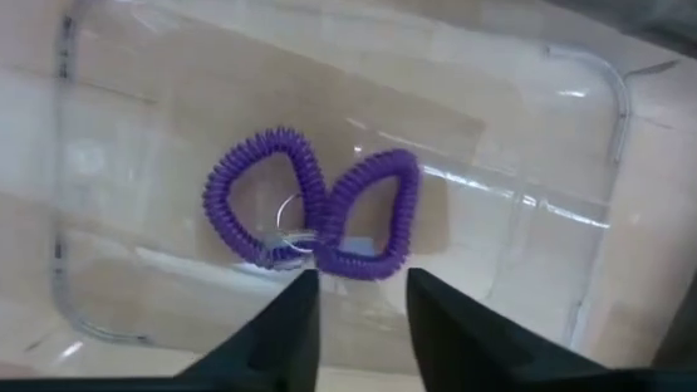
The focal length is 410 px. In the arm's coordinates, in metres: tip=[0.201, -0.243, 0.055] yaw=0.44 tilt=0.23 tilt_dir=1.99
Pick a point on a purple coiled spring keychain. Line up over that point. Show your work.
Purple coiled spring keychain: at (308, 217)
Going straight down, the gripper lands at: (358, 251)
Gap right in the image ≈ -0.019 m
Gap up in the image ≈ 0.013 m
Image right, in the arm's axes = (cos(yaw), sin(yaw)) = (cos(0.44), sin(0.44)) = (0.905, 0.426)
Image up, in the arm's axes = (-sin(yaw), cos(yaw)) = (-0.426, 0.905)
Move = gap right · image right + gap up · image up = -0.019 · (0.905, 0.426) + 0.013 · (-0.426, 0.905) = (-0.023, 0.004) m
Target = tip + move = (0.201, -0.243) + (-0.023, 0.004) = (0.178, -0.239) m
Distance to move = √((-0.023)² + 0.004²) = 0.023 m
Lined up before the move (within 0.02 m)? 0.023 ≥ 0.02, so no
